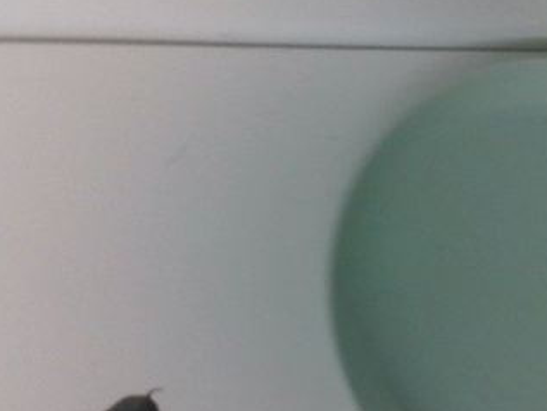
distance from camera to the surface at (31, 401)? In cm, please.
Approx. 30.7 cm.
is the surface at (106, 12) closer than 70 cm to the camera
Yes.
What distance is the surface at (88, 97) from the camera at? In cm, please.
Approx. 34.1 cm.
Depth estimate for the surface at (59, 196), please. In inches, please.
Approx. 13.0 in.
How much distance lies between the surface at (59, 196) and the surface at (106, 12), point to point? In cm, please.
Approx. 7.5 cm.
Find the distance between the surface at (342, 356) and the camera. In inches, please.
Approx. 11.8 in.
